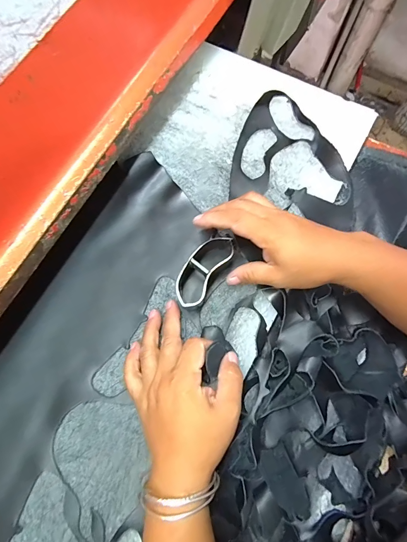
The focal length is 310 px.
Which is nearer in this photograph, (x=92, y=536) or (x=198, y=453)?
(x=198, y=453)

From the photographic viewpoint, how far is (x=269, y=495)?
302 mm

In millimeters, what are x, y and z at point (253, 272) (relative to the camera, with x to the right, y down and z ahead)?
(51, 1, 313)

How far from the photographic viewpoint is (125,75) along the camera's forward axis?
1.056 ft

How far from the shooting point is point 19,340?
1.056ft

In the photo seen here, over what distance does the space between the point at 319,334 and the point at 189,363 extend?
14.6 centimetres

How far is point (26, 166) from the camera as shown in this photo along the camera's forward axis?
27.4 centimetres

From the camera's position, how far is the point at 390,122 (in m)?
1.668

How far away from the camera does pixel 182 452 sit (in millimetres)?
246

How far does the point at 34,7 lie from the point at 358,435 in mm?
451

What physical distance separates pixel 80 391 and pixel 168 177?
26.3 centimetres

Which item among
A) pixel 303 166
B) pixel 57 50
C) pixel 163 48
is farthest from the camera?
pixel 303 166

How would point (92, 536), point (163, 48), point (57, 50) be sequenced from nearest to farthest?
1. point (57, 50)
2. point (92, 536)
3. point (163, 48)

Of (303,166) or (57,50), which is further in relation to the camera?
(303,166)

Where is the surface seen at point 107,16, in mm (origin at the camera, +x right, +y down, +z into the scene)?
(-84, -222, 267)

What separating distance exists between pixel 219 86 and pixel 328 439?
456 mm

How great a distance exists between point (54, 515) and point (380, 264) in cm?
37.6

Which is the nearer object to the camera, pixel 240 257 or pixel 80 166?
pixel 80 166

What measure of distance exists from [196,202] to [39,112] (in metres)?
0.182

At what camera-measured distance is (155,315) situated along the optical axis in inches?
12.71

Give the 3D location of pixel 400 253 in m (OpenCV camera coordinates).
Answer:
(0.182, -0.017, 0.284)

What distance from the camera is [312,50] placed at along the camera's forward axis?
146.9cm

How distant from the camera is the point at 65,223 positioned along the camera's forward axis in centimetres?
31.1
